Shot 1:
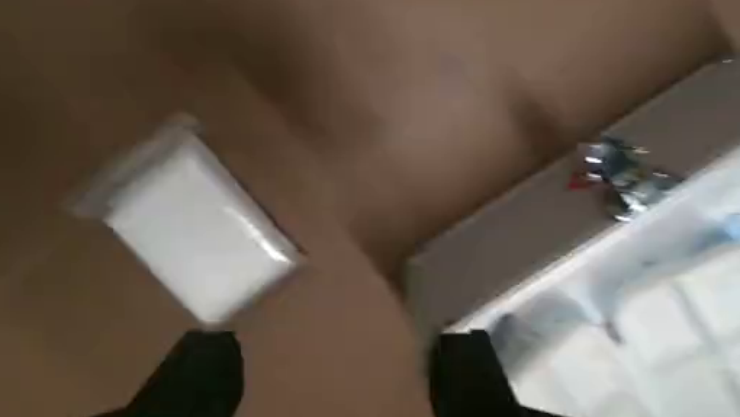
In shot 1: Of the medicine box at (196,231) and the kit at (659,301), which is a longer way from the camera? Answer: The medicine box.
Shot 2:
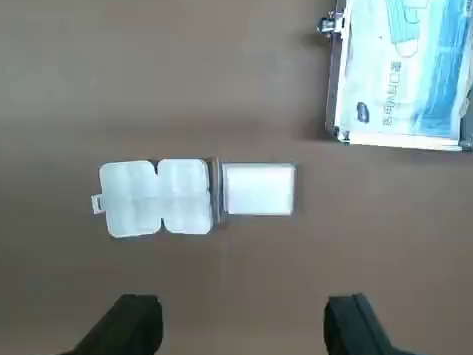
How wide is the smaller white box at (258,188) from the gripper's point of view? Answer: 9.8 centimetres.
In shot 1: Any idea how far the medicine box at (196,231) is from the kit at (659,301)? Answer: 25.5 centimetres.
